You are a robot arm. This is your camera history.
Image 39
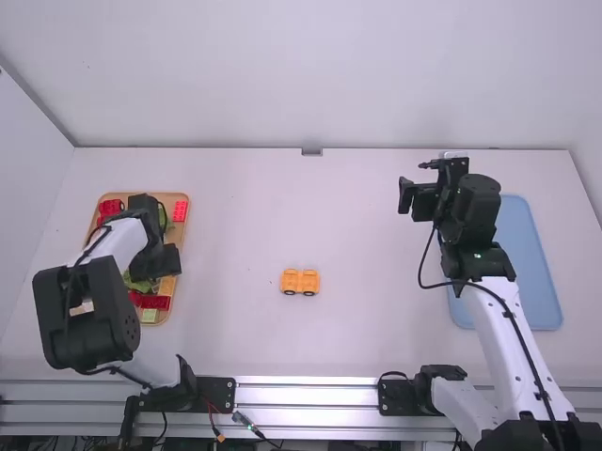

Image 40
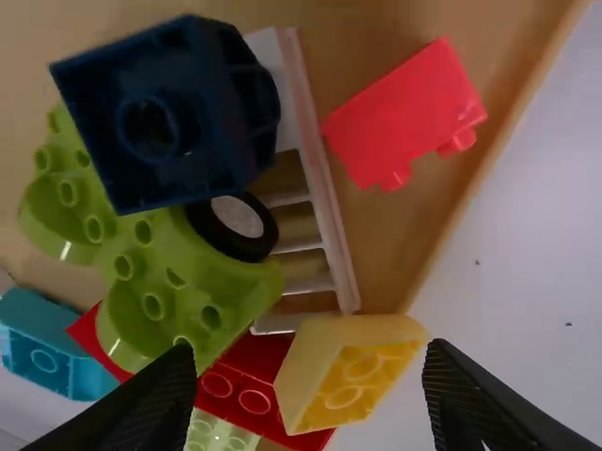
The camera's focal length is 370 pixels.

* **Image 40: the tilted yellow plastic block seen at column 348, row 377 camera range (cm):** 10.8
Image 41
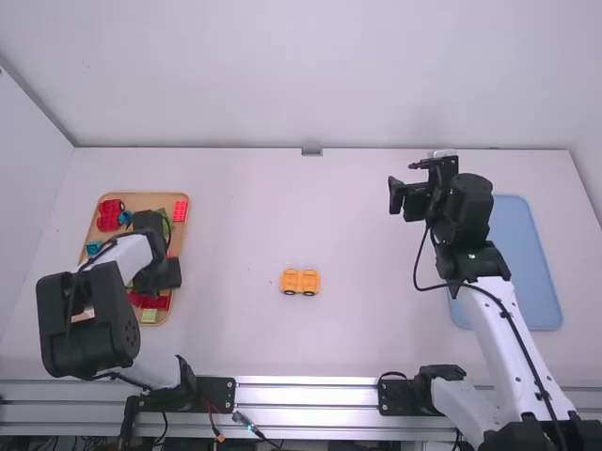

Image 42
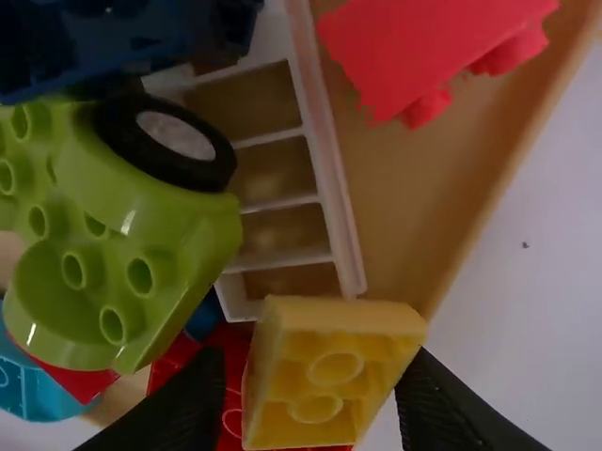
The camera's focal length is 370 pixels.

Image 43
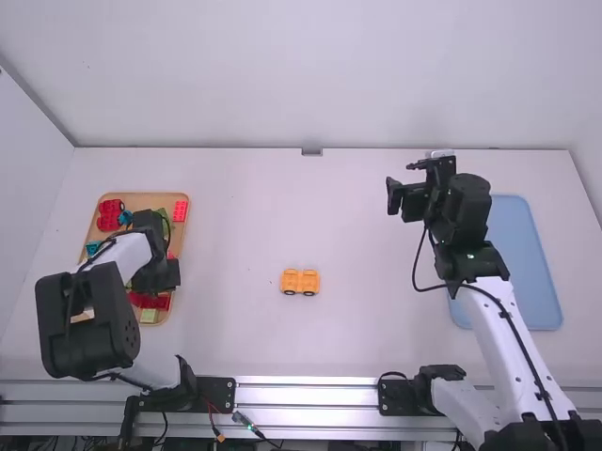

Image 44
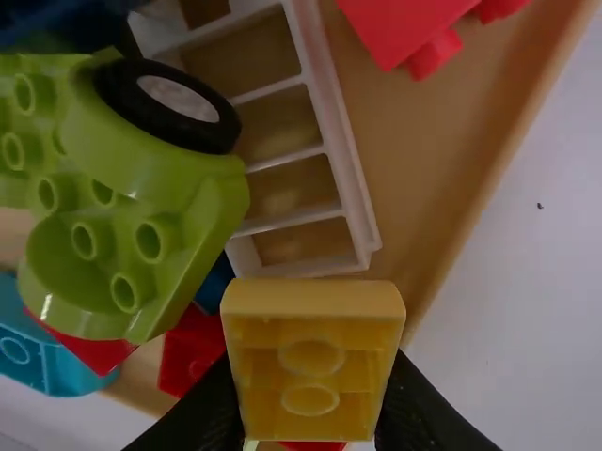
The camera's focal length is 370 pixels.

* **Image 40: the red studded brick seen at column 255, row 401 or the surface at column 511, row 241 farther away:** red studded brick seen at column 255, row 401
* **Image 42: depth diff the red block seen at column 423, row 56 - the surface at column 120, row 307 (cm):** -2.0
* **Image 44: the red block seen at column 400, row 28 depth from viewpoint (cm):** 5.7
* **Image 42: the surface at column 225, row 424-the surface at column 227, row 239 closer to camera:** surface at column 227, row 239
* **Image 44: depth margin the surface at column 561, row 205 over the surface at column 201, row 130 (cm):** 2.4
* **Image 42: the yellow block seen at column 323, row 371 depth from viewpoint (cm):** 8.0
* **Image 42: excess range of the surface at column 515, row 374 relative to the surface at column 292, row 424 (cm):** 2.3
